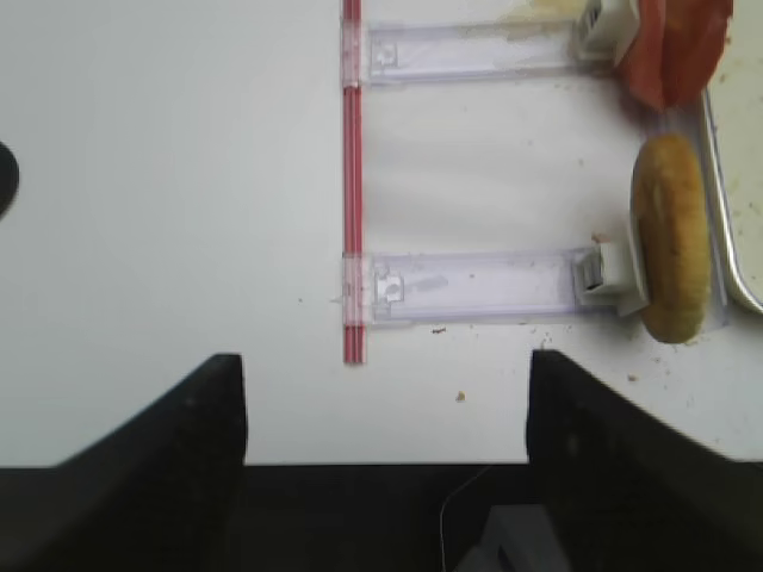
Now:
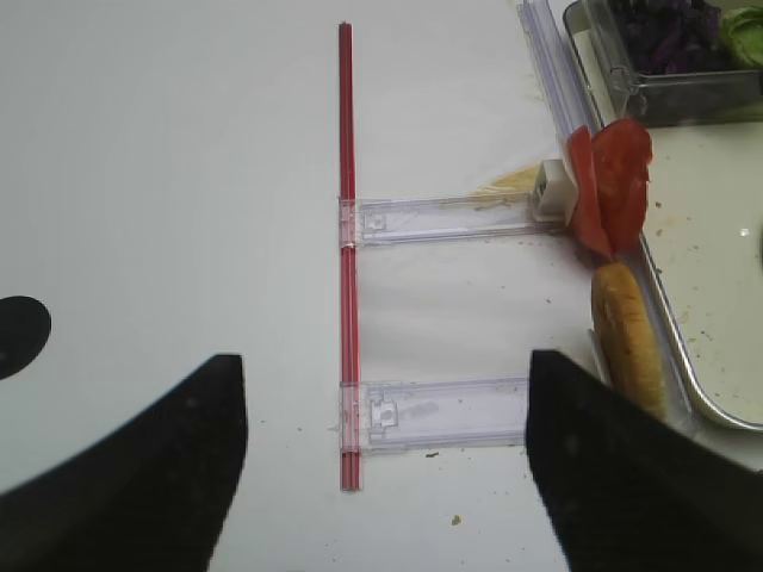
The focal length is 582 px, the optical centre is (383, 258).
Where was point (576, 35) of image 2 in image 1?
out of view
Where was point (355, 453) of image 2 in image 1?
[359, 327]
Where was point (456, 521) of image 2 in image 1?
[460, 397]
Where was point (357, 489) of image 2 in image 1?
[360, 363]
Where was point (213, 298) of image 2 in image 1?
[197, 147]
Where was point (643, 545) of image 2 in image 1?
on the gripper
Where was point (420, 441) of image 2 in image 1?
[427, 317]
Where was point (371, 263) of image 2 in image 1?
[378, 108]
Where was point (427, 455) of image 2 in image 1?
[433, 331]
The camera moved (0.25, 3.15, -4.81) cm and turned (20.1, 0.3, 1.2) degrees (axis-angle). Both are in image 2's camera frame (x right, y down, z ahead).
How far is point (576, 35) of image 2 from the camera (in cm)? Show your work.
Same point in image 1: out of view, so can't triangulate
Estimated depth ≈ 48.6 cm
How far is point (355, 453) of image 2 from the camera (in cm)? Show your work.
Same point in image 1: (359, 327)
Lens distortion: small
With the camera's turn undone = (359, 327) rotated by (-20.1, -0.3, -1.2) degrees = (357, 553)
Parallax in y = 553 - 453 = 100 px
Pixels from centre = 553 - 258 = 295 px
Depth = (focal length × move down - pixels from centre × move ahead) / parallax = (582 × 3.15 - 295 × (-4.81)) / 100 = (1833.3 - (-1418.95)) / 100 = 3252.25 / 100 = 32.5 cm
